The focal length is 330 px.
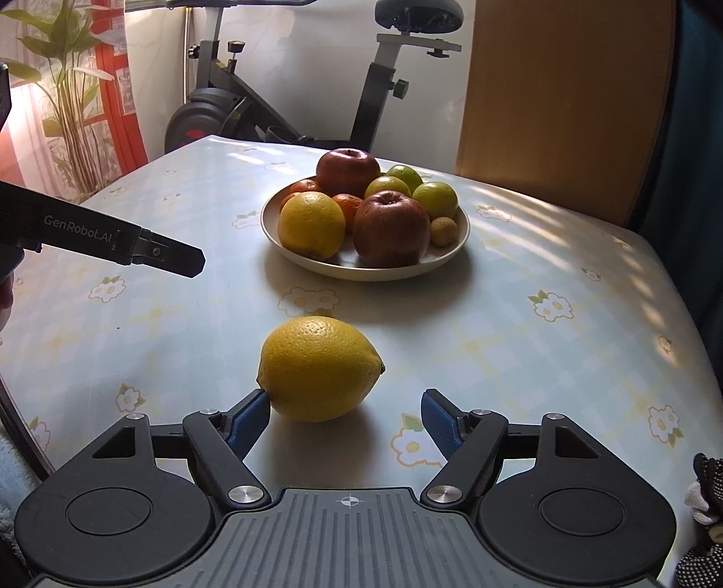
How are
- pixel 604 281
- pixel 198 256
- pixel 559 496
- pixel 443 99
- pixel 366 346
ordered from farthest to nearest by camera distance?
pixel 443 99, pixel 604 281, pixel 198 256, pixel 366 346, pixel 559 496

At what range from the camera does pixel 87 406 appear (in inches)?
7.05

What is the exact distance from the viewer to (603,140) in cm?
34.3

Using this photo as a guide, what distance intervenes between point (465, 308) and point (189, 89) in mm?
1476

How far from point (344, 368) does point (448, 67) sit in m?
1.09

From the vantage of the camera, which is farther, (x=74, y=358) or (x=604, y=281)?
(x=604, y=281)

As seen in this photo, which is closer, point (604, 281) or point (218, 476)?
point (218, 476)

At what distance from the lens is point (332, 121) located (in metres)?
1.09

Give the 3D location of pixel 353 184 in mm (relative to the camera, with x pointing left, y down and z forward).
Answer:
(-8, -134, 329)

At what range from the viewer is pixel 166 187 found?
1.408ft

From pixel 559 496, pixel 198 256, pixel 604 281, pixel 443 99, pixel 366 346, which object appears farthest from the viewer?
pixel 443 99

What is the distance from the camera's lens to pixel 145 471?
58 mm

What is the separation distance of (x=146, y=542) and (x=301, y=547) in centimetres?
2.7

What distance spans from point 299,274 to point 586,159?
0.47 meters

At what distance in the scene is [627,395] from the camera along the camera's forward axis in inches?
7.37

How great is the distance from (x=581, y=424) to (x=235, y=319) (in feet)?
0.84

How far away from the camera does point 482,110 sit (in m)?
0.41

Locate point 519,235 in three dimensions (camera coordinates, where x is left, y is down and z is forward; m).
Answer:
(-0.195, -0.090, 0.337)

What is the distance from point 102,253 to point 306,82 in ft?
4.00

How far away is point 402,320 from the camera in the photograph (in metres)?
0.24

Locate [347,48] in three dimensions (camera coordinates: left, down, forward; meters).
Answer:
(-0.004, -0.903, 0.879)

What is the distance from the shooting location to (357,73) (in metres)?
0.94
